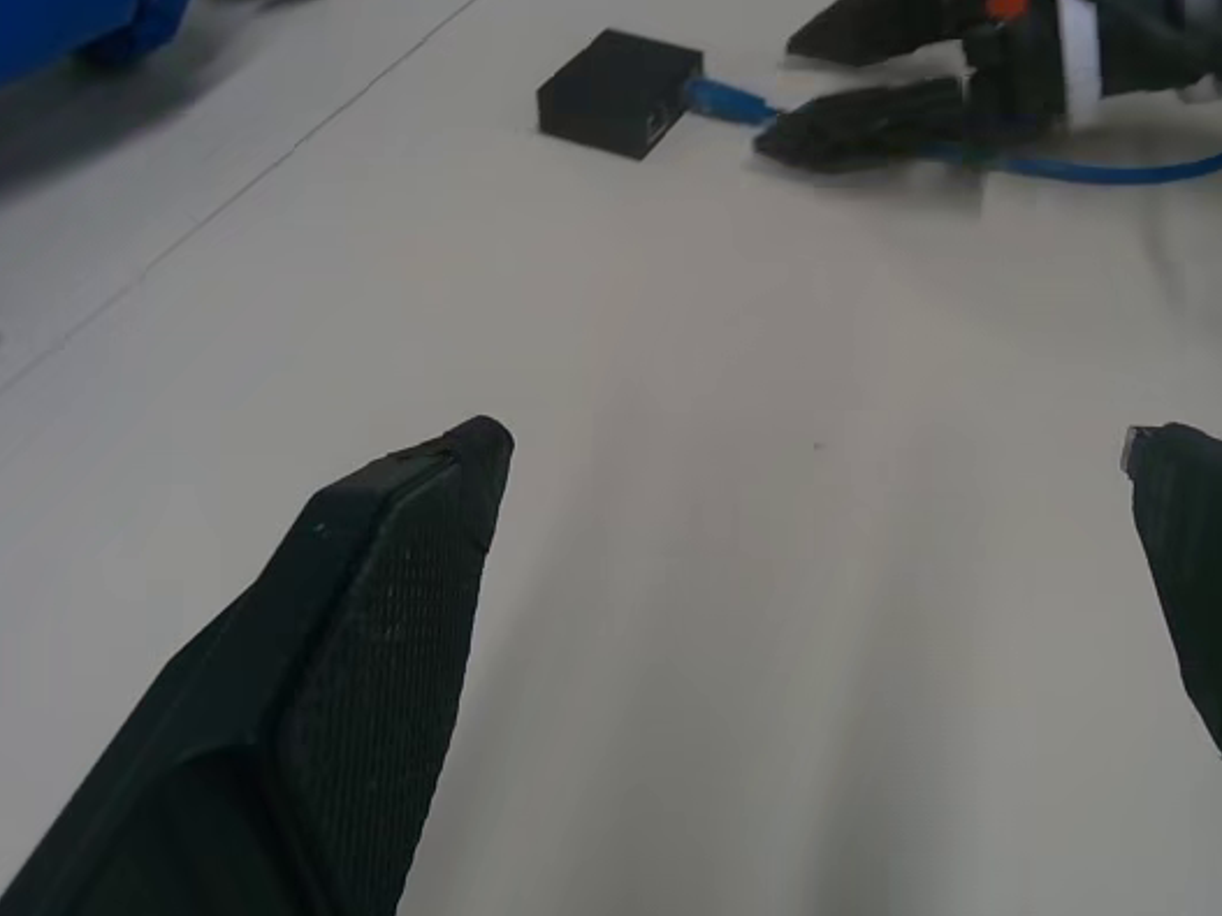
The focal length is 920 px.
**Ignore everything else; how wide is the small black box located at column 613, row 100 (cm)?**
5.0 centimetres

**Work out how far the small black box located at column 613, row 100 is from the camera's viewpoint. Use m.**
0.336 metres

